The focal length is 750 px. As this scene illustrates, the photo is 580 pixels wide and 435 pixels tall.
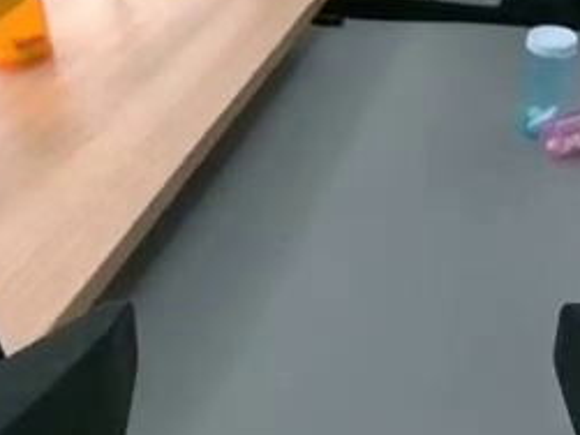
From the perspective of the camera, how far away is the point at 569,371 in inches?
4.09

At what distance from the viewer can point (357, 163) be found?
42.7cm

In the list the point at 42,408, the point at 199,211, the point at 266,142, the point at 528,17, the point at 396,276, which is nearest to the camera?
the point at 42,408

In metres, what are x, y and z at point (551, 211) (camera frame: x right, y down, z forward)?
(0.135, -0.003, 0.389)

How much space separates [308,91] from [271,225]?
134mm

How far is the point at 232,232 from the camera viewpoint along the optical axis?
0.388m

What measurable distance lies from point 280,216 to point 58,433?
0.319 meters

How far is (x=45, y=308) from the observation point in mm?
290

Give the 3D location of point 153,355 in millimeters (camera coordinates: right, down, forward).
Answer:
(-60, 60, 327)

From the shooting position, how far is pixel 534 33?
1.374ft

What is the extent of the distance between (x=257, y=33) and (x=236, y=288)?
7.13 inches

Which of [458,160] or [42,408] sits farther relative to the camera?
[458,160]

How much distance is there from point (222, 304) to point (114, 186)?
0.075 m

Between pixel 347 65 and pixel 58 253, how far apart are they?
0.876 feet

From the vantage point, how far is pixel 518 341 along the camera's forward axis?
326 mm

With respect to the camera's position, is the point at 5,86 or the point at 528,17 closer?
the point at 5,86

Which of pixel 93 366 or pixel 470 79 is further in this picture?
pixel 470 79

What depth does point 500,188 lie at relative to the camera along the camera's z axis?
0.406 meters

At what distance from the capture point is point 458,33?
540mm

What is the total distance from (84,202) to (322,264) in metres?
0.117

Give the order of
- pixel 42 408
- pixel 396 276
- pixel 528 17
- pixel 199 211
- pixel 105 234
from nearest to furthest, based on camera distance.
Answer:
pixel 42 408 → pixel 105 234 → pixel 396 276 → pixel 199 211 → pixel 528 17

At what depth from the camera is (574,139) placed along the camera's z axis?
42.9 centimetres

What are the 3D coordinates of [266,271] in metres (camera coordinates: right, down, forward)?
(-0.011, 0.026, 0.364)
